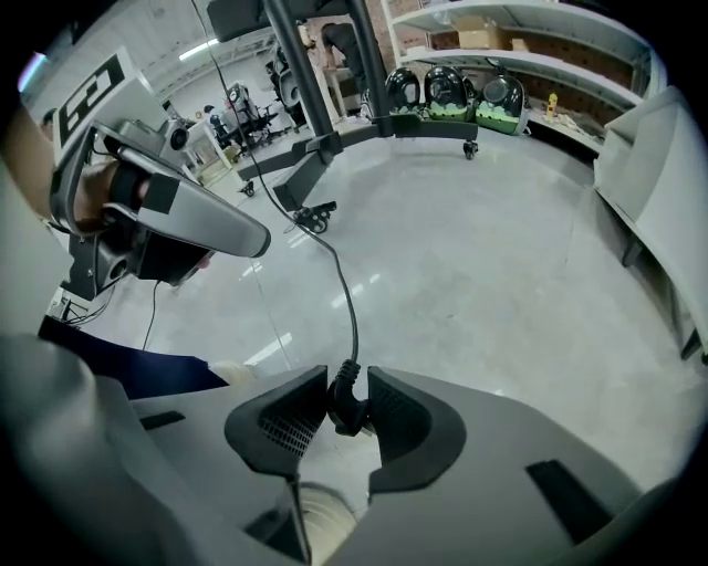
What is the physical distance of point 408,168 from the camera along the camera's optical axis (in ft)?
1.38

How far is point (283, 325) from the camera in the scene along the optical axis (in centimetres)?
23.3

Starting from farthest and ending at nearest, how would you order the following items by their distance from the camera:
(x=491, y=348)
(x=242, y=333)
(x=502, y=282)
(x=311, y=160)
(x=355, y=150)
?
1. (x=355, y=150)
2. (x=311, y=160)
3. (x=242, y=333)
4. (x=502, y=282)
5. (x=491, y=348)

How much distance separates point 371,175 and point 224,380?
1.804 feet

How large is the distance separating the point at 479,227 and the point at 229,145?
3.77m

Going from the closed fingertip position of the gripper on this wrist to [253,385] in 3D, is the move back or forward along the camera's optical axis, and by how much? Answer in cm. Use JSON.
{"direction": "back", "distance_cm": 3.6}

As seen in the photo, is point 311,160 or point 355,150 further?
point 355,150

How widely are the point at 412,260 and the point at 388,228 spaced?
84 mm

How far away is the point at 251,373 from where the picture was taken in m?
0.19

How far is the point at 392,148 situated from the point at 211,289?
773mm

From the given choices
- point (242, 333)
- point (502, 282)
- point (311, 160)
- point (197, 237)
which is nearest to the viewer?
point (197, 237)

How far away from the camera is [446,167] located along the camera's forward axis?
391 millimetres

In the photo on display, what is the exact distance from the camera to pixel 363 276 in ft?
0.80

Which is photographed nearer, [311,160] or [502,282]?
[502,282]

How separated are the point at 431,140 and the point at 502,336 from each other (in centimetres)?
82.2

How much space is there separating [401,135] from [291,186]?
0.42 m

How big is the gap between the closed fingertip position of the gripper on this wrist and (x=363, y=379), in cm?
8.6

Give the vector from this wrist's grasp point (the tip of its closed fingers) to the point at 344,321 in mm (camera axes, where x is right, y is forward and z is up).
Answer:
(1, 108, 4)

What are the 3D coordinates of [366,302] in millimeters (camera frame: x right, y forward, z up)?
(23, 221, -26)

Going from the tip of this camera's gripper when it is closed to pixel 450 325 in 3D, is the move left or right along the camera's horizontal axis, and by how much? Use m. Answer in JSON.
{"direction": "right", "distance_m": 0.126}

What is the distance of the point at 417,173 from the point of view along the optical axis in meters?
0.39

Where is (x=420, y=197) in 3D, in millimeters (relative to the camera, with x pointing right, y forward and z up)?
(155, 326, 186)

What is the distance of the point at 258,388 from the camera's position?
2.67 inches

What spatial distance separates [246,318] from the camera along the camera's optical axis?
0.26 m

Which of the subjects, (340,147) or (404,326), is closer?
(404,326)

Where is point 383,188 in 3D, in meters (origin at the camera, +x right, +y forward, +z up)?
(0.083, 0.376, 0.232)

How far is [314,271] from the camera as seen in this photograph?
27.6cm
